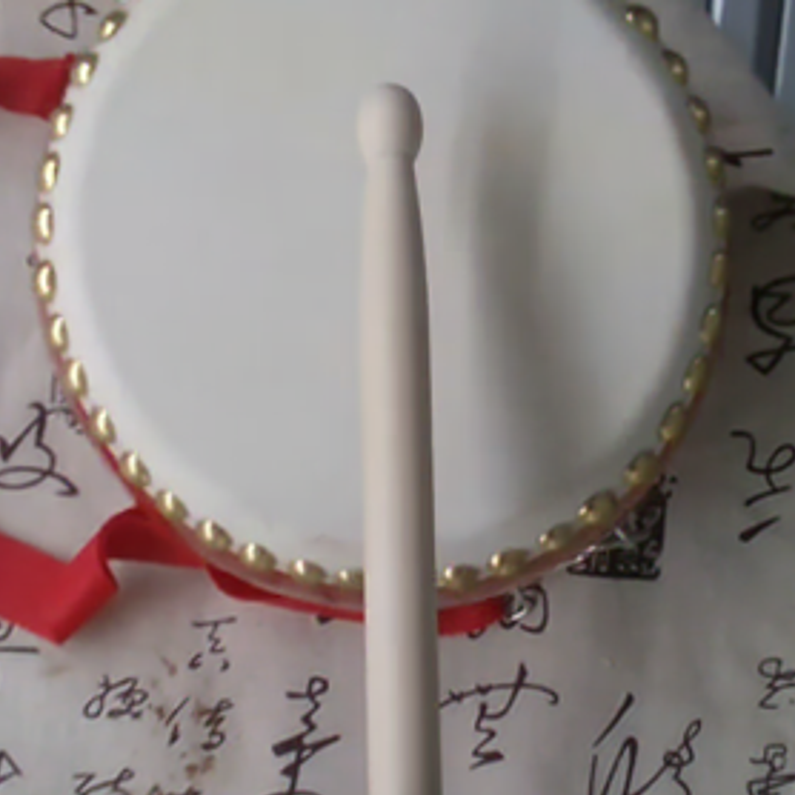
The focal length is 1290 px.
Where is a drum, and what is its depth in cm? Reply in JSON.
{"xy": [201, 170], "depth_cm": 29.5}
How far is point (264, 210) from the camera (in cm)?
29.6
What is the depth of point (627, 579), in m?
0.41
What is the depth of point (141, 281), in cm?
29.7
